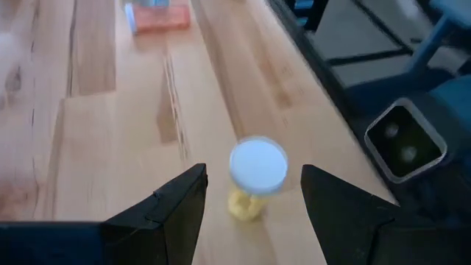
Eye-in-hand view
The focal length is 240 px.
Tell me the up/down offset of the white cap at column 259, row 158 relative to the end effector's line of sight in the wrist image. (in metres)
Up: 0.009 m.
